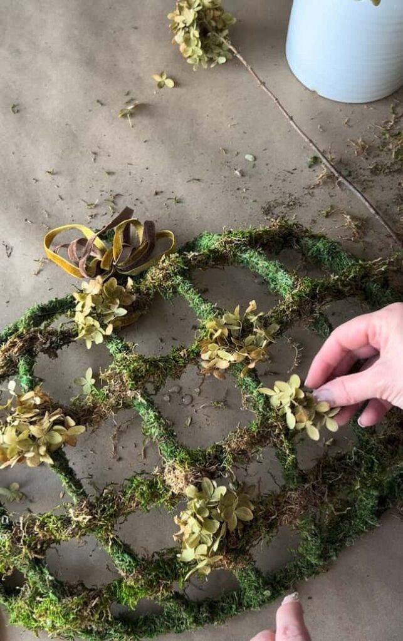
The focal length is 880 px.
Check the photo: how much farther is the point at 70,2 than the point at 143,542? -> It's 205 mm farther away.
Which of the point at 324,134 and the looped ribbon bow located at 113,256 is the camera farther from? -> The point at 324,134.
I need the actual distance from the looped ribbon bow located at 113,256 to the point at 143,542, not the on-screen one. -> approx 272 mm
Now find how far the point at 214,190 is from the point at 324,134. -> They're about 141 mm apart.
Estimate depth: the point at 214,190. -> Approximately 949 mm.
